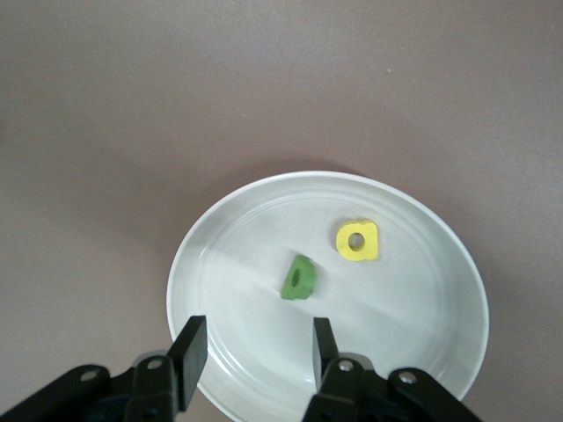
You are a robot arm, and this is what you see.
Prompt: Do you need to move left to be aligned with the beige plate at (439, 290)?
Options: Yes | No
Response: No

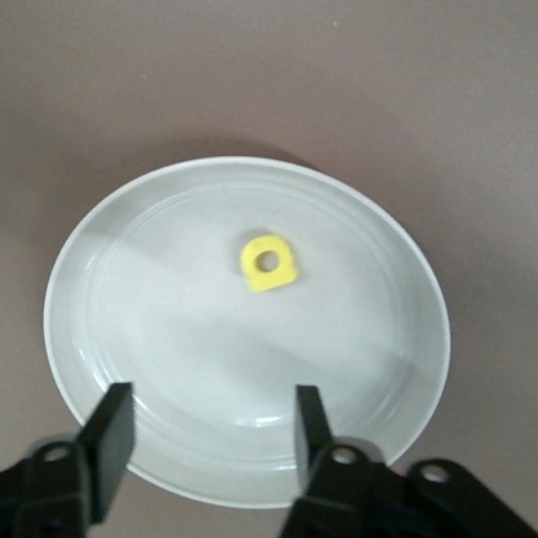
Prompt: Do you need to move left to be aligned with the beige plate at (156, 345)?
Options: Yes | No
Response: Yes

